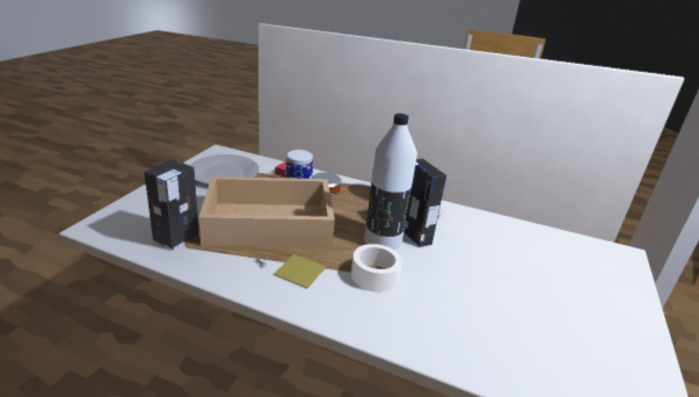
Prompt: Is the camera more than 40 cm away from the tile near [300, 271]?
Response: yep

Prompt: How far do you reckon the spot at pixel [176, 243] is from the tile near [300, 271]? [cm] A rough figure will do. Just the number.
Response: 29

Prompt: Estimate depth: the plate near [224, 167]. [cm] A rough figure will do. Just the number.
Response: 138

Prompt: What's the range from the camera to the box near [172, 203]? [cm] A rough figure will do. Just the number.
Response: 97

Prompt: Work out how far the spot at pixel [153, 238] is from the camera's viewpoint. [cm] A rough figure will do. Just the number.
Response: 103

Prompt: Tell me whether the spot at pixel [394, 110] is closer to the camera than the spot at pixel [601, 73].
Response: nope

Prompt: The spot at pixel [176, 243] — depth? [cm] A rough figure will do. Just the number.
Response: 102

